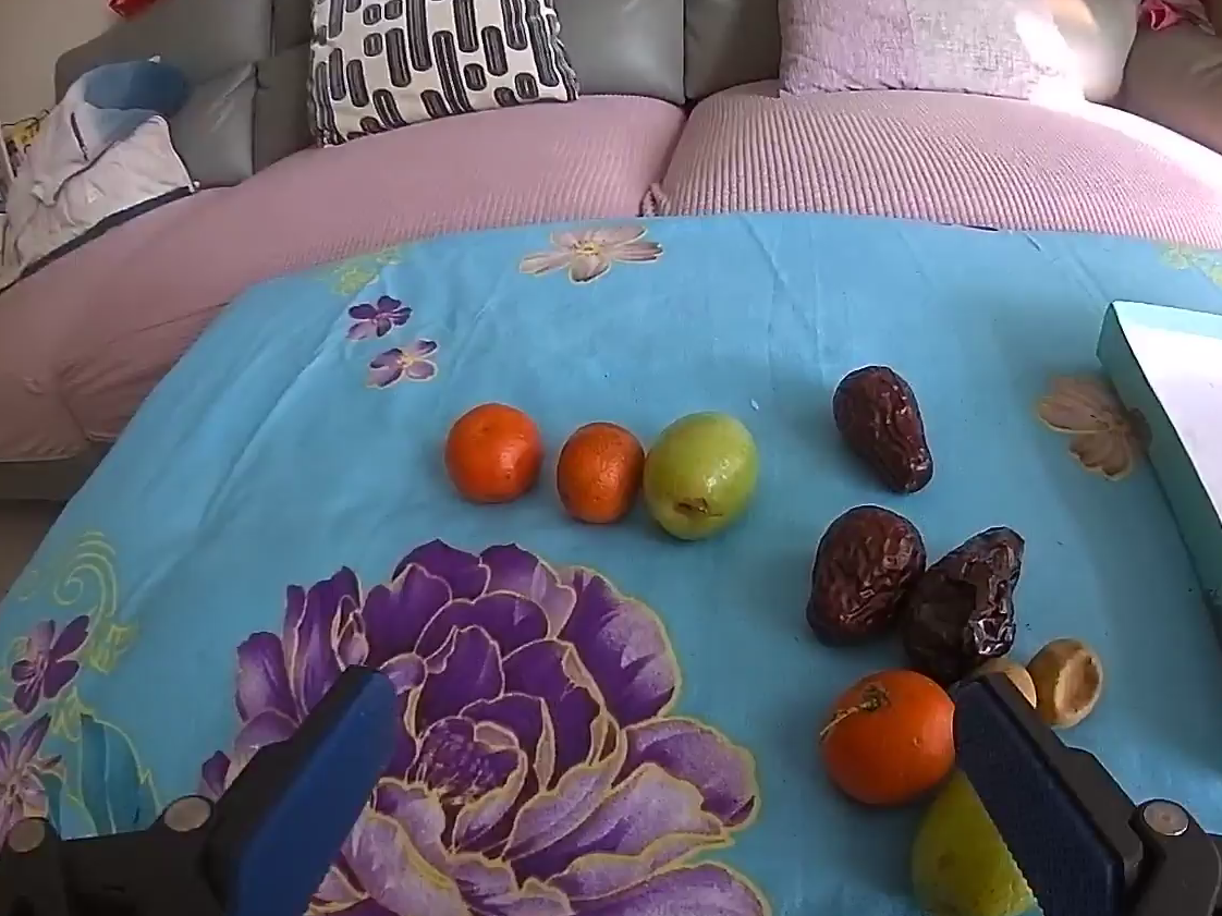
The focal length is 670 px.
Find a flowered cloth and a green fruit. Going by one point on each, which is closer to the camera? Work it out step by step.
Flowered cloth: pixel (607, 890), depth ≈ 14.6 cm
Green fruit: pixel (698, 481), depth ≈ 21.9 cm
Comparison: 14.6 < 21.9
Closer: flowered cloth
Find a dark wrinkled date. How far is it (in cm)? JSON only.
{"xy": [874, 551], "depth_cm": 18.9}
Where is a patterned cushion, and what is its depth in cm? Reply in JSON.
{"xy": [438, 20], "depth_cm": 70.0}
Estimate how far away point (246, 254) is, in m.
0.552
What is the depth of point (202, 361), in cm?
35.7
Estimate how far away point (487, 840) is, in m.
0.156
